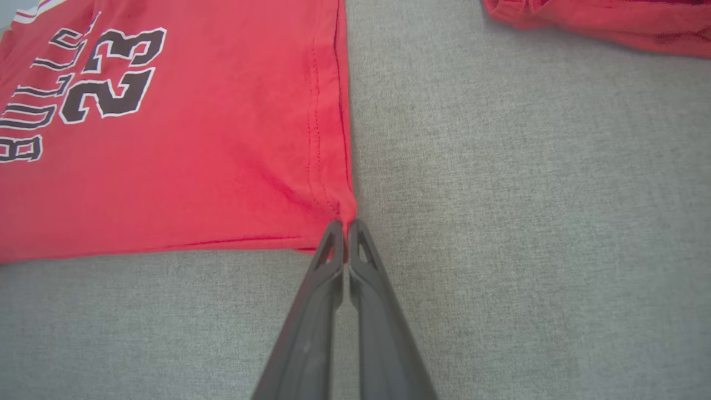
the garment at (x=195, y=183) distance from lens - 0.171 m
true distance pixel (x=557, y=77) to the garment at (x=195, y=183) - 0.231 m
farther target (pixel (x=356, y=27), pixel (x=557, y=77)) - Pixel (x=356, y=27)
